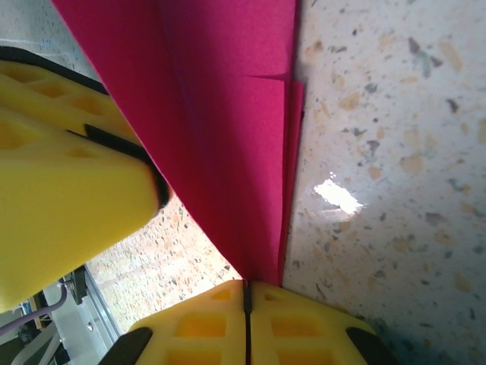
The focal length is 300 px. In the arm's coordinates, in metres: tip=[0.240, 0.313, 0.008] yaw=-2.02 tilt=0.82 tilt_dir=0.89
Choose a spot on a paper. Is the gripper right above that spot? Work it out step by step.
Paper: at (194, 71)
Spot straight below the gripper: (254, 292)
Gap right in the picture ≈ -0.010 m
Gap up in the picture ≈ 0.066 m
Picture right, in the arm's axes = (cos(yaw), sin(yaw)) = (cos(-2.02), sin(-2.02)) = (-0.434, -0.901)
Picture up, in the arm's axes = (-sin(yaw), cos(yaw)) = (0.901, -0.434)
Move = gap right × picture right + gap up × picture up = -0.010 × (-0.434, -0.901) + 0.066 × (0.901, -0.434) = (0.064, -0.020) m
Goal = tip + move = (0.240, 0.313) + (0.064, -0.020) = (0.304, 0.293) m
Length of the move = √(0.064² + (-0.020)²) = 0.067 m
Lined up (within 0.02 m)? 0.067 ≥ 0.02, so no
